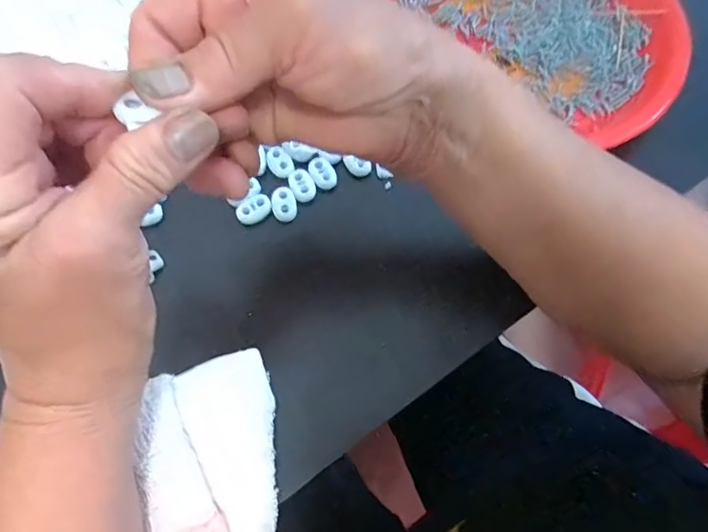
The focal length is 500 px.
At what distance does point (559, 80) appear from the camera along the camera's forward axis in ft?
1.155

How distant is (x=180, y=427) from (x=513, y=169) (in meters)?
0.196

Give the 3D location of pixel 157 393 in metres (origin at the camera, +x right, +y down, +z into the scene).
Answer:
(-0.097, 0.063, 0.246)

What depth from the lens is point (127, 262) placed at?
164mm

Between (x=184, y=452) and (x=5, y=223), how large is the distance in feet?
0.452

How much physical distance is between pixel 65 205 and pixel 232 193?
0.219 ft

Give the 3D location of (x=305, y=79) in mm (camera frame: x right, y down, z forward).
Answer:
(-18, -68, 182)

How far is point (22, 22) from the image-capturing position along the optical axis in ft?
1.093

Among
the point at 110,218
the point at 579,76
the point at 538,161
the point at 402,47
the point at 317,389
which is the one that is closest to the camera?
the point at 110,218

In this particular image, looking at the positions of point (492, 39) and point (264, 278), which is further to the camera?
point (492, 39)

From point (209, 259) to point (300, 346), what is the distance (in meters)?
0.077

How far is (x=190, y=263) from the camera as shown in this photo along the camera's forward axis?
30.1 centimetres

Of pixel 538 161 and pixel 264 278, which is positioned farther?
pixel 264 278

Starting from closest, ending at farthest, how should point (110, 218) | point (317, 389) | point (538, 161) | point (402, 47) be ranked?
point (110, 218), point (402, 47), point (538, 161), point (317, 389)

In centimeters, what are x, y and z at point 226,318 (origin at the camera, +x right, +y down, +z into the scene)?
(-7.5, 3.1, 29.4)

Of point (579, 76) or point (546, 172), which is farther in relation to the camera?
point (579, 76)

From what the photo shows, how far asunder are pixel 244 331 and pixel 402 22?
0.189m

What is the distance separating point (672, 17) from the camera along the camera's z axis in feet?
1.165

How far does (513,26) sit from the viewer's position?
36.9cm

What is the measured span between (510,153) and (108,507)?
212 mm

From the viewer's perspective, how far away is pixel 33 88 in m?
0.144

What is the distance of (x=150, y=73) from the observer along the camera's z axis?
169mm

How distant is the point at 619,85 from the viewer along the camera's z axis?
0.345m
